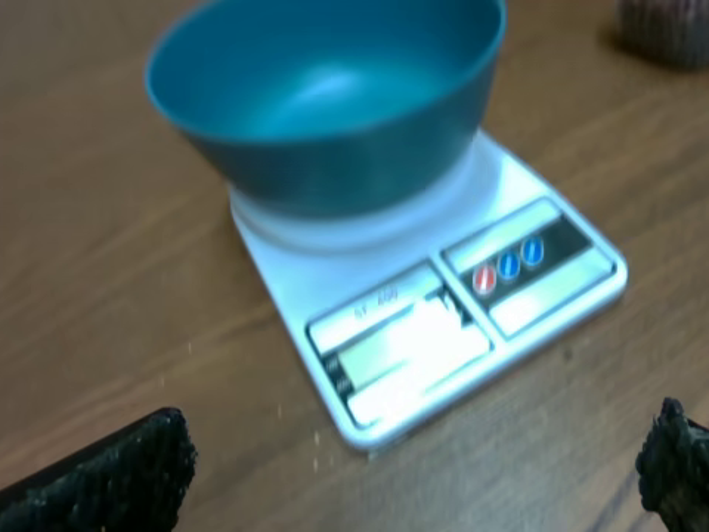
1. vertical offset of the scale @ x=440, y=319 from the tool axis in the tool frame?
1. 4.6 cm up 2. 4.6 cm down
2
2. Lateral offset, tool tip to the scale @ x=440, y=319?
0.7 cm to the right
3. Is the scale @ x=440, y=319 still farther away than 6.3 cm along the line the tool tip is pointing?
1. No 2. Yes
2
